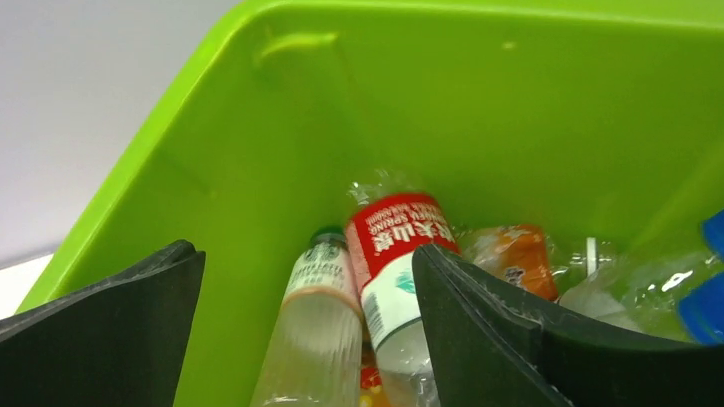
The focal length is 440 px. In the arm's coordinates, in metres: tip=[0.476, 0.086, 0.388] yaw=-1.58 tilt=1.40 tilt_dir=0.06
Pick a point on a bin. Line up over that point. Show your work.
Bin: at (549, 96)
Spot straight below the gripper: (376, 319)
Offset right in the image ≈ 0.100 m
Offset up in the image ≈ 0.079 m
Image right, in the arm's axes = (cos(yaw), sin(yaw)) = (cos(-1.58), sin(-1.58)) = (-0.009, -1.000)
Image up, in the arm's axes = (-sin(yaw), cos(yaw)) = (1.000, -0.009)
Move = offset right * image right + offset up * image up = 0.100 * (-0.009, -1.000) + 0.079 * (1.000, -0.009) = (0.078, -0.101) m
Target = tip + move = (0.476, 0.086) + (0.078, -0.101) = (0.554, -0.015) m
Distance to move = sqrt(0.078^2 + (-0.101)^2) = 0.128 m
Lined up before moving (within 0.02 m)? 0.128 >= 0.02, so no
